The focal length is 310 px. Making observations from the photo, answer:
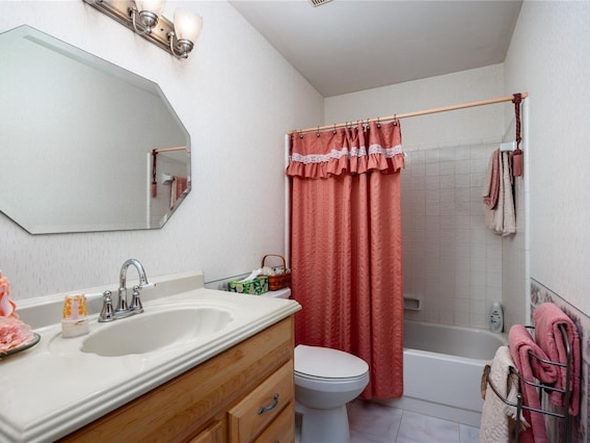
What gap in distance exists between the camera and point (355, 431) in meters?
1.74

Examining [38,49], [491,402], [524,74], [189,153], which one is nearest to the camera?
[38,49]

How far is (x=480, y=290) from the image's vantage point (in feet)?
7.98

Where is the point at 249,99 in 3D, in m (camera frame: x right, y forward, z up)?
(-0.28, 1.91, 0.75)

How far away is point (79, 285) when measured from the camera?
3.38ft

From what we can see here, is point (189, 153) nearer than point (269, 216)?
Yes

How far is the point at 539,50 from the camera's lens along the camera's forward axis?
1423 mm

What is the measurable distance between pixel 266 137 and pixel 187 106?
2.22ft

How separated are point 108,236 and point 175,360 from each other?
67 centimetres

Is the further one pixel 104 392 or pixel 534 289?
pixel 534 289

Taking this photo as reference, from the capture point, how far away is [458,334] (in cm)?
243

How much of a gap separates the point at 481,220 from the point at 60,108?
2.66 metres

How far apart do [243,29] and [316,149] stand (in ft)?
2.77

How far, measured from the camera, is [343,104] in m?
2.95

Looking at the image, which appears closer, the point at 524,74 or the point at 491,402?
the point at 491,402

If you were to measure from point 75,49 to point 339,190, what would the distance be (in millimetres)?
1519

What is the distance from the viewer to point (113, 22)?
45.5 inches

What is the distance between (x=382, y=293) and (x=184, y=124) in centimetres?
146

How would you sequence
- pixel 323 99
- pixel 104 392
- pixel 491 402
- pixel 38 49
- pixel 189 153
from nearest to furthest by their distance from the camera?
1. pixel 104 392
2. pixel 38 49
3. pixel 491 402
4. pixel 189 153
5. pixel 323 99

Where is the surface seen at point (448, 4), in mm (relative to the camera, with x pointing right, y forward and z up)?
(867, 1759, 1227)

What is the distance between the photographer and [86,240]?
1062 mm

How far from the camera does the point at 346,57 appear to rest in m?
2.29

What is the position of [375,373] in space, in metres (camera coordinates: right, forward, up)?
(0.49, 1.91, -0.93)
